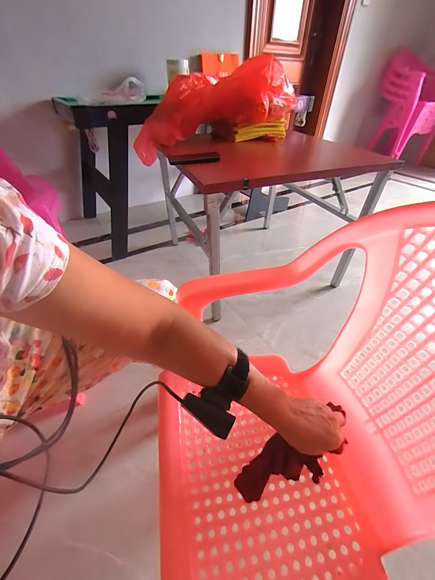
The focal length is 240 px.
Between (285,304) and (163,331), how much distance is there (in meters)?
0.849

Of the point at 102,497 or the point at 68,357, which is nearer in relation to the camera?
the point at 68,357

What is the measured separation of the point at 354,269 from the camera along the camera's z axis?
122.1cm

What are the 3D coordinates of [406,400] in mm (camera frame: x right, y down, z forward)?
(259, 152, 334)

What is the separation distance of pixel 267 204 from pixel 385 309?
148.8 cm

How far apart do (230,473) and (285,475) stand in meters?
0.084

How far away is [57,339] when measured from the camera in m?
0.383

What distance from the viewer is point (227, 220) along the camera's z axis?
1.689 m

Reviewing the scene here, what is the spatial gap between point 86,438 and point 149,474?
0.206 m

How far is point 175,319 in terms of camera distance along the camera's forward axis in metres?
0.285

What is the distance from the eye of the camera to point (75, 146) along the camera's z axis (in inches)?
53.53

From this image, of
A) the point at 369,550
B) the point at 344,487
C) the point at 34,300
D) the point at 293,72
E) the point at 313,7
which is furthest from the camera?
the point at 293,72

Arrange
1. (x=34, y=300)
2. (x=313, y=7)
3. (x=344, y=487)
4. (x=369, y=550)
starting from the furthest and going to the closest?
(x=313, y=7)
(x=344, y=487)
(x=369, y=550)
(x=34, y=300)

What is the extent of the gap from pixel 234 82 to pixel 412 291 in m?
0.962

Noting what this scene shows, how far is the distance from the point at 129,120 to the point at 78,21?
20.44 inches

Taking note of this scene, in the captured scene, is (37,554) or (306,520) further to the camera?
(37,554)

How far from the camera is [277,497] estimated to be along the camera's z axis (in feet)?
1.159

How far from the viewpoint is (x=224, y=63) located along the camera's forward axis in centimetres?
148.3

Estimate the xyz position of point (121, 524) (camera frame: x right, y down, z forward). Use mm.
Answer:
(-210, 515, 534)

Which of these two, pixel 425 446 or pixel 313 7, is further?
pixel 313 7

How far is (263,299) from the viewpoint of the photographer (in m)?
1.066

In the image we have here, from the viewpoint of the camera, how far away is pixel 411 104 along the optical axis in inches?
74.16

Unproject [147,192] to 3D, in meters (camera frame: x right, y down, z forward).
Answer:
(-0.493, -0.684, 1.707)
